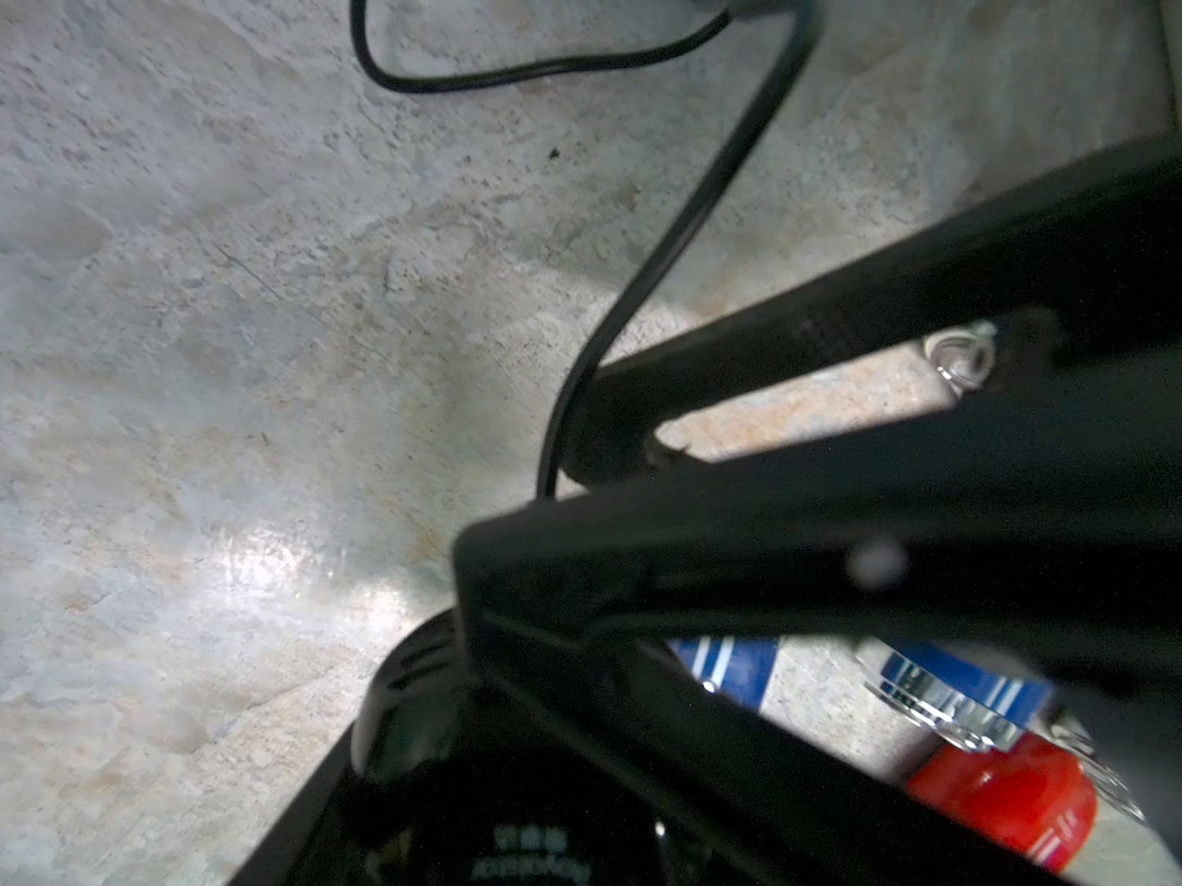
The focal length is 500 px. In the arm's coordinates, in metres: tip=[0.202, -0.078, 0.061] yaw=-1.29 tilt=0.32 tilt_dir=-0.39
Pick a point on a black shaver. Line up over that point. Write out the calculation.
Black shaver: pixel (417, 714)
Going straight down, the gripper lands at: (495, 596)
Gap right in the image ≈ -0.021 m
Gap up in the image ≈ 0.013 m, ignoring height (the point only appears below the landing spot because of the viewpoint)
Image right, in the arm's axes = (cos(yaw), sin(yaw)) = (cos(-1.29), sin(-1.29)) = (0.277, -0.961)
Image up, in the arm's axes = (-sin(yaw), cos(yaw)) = (0.961, 0.277)
Move = gap right * image right + gap up * image up = -0.021 * (0.277, -0.961) + 0.013 * (0.961, 0.277) = (0.007, 0.024) m
Target = tip + move = (0.202, -0.078) + (0.007, 0.024) = (0.209, -0.054) m
Length of the move = sqrt(0.007^2 + 0.024^2) = 0.025 m
Lined up already (within 0.02 m)? 0.025 >= 0.02, so no
